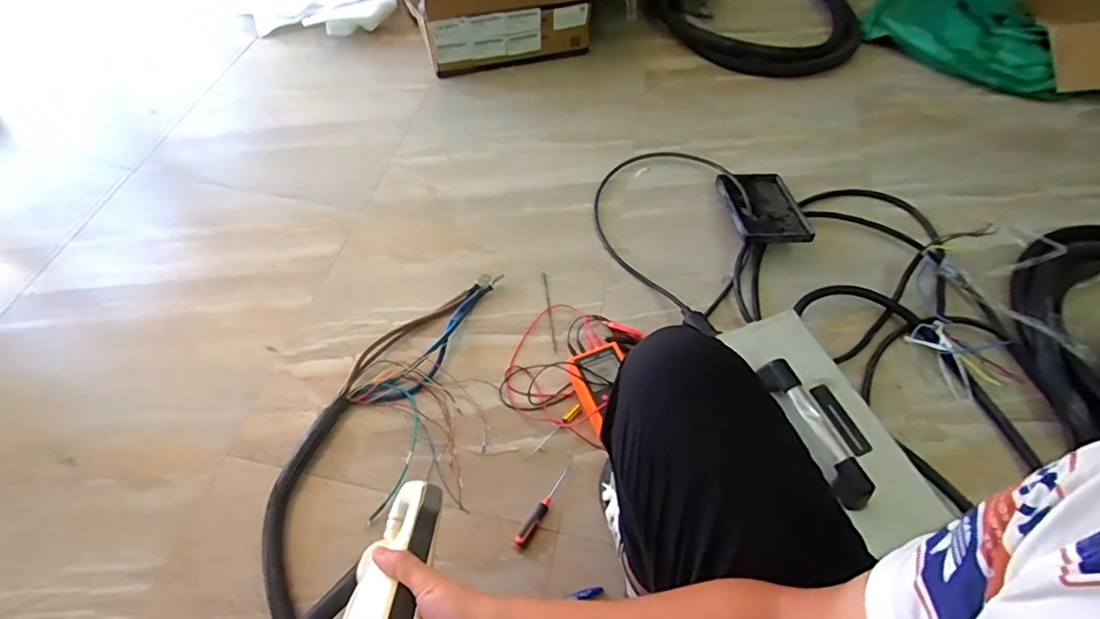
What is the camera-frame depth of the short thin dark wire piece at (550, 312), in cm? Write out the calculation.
Edge pixels: (543, 272), (556, 353)
True size across the view ≈ 17.5 cm
Apparent size = √((556 − 543)² + (353 − 272)²) = 82 px
Focal length ≈ 540 px
Depth = focal length × true size ÷ apparent size = 540 × 17.5 ÷ 82 = 115.2 cm
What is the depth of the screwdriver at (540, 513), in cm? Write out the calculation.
Edge pixels: (569, 466), (513, 548)
True size across the view ≈ 16.9 cm
Apparent size = √((569 − 513)² + (548 − 466)²) = 99 px
Depth = focal length × true size ÷ apparent size = 540 × 16.9 ÷ 99 = 92.2 cm
